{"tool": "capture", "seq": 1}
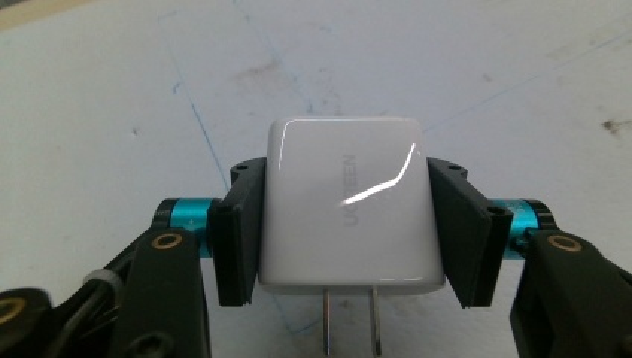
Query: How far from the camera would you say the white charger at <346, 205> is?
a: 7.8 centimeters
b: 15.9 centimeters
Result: a
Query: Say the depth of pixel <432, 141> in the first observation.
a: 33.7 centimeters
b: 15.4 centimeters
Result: b
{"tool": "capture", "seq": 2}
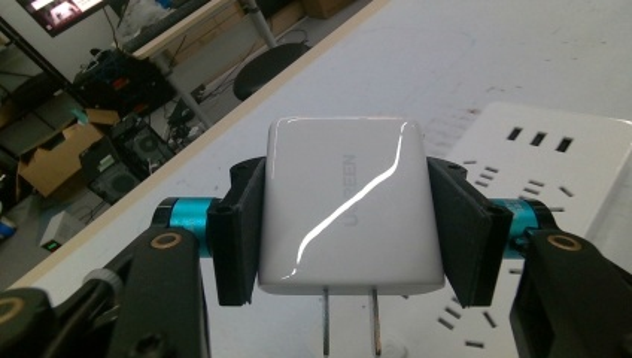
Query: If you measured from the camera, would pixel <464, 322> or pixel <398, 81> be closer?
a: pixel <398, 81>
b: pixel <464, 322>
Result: b
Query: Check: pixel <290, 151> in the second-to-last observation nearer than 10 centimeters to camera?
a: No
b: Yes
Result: b
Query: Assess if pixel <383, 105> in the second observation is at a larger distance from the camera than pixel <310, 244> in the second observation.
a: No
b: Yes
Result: b
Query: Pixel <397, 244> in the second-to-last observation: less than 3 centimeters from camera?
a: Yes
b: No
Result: b
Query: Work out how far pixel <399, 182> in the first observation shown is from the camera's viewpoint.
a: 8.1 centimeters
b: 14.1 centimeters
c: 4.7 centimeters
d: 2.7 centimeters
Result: a
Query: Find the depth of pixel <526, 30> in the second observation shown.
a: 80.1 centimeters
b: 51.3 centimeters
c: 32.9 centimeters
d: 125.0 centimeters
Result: c
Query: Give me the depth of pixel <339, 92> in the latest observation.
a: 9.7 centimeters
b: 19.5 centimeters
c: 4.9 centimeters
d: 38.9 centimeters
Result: d
